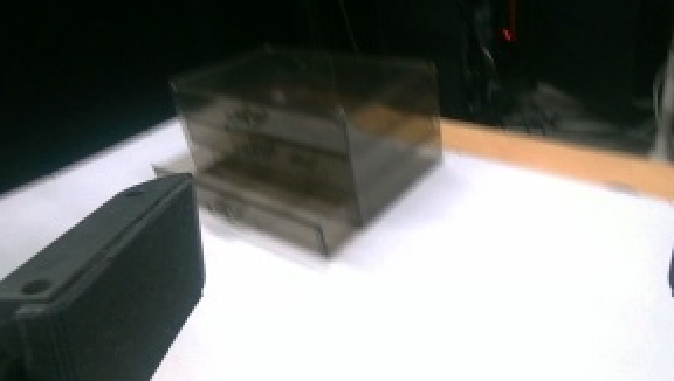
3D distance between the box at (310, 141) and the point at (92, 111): 80 cm
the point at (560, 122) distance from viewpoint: 193 cm
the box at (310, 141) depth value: 42 cm
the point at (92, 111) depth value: 106 cm
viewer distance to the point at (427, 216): 44 cm
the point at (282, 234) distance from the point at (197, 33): 92 cm
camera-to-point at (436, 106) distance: 48 cm
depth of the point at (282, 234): 43 cm
